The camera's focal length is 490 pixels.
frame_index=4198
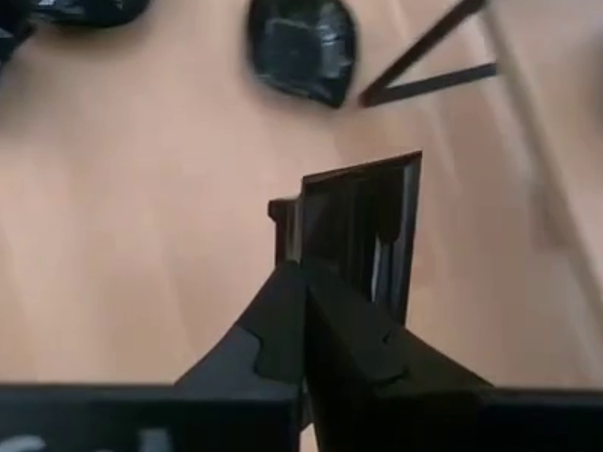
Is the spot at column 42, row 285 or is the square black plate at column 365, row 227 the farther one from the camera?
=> the spot at column 42, row 285
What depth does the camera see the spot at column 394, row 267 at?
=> 13.5 cm
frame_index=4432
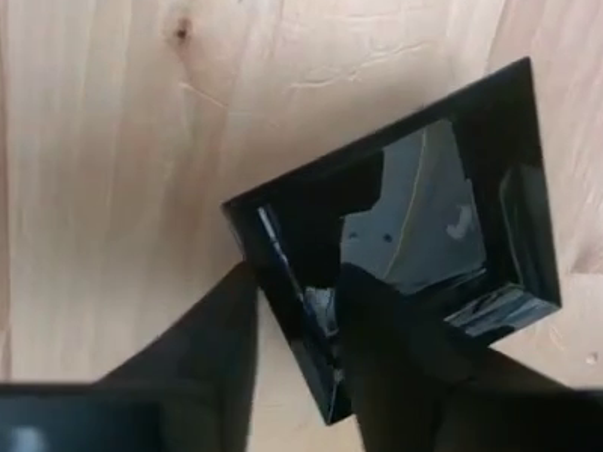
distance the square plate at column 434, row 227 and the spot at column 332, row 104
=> 3.3 cm
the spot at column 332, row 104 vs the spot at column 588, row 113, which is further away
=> the spot at column 588, row 113
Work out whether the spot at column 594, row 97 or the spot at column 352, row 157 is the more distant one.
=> the spot at column 594, row 97
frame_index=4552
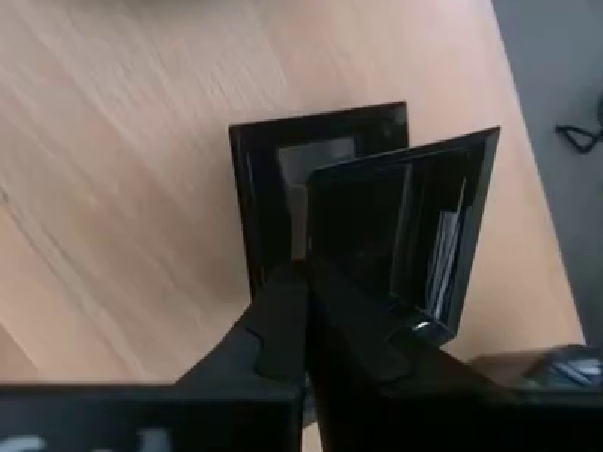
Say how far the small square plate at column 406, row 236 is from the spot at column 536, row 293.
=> 14.5 cm
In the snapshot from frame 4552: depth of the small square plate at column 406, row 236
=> 14.9 cm
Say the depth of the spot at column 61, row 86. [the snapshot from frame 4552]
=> 11.9 cm
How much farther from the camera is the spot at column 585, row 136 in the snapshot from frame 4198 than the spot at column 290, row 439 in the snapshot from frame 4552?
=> 21.4 cm
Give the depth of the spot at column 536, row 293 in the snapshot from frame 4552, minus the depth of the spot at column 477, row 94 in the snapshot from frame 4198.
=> -15.3 cm
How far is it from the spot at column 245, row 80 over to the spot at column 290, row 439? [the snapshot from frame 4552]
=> 12.9 cm
